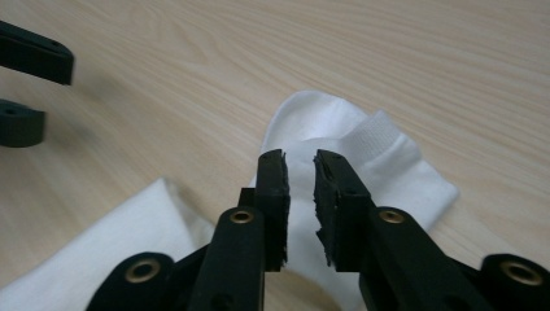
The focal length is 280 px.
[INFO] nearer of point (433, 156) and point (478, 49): point (433, 156)
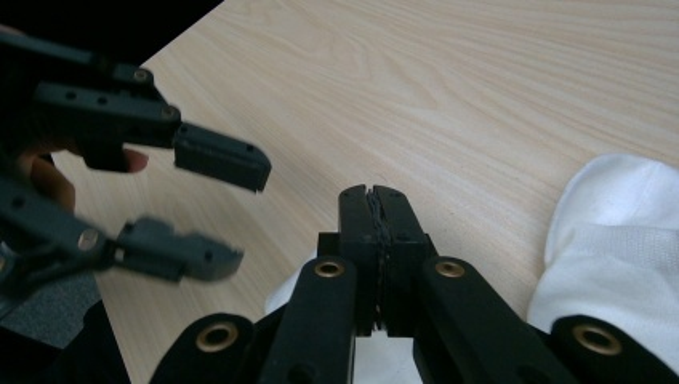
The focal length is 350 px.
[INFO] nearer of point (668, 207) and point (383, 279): point (383, 279)
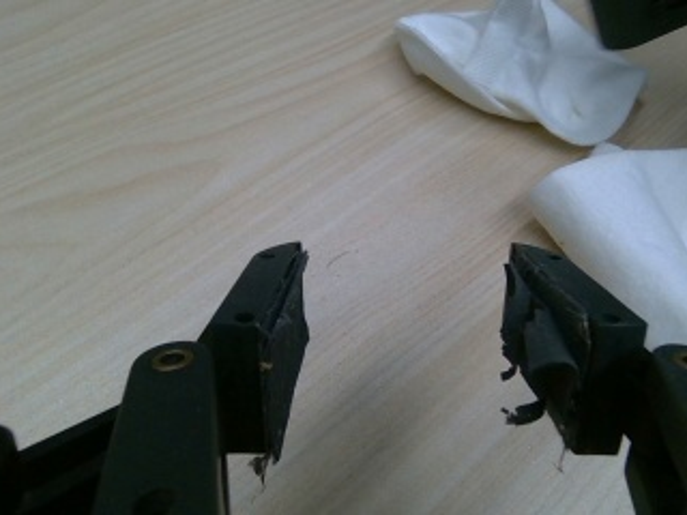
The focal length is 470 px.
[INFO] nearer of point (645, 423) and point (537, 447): point (645, 423)
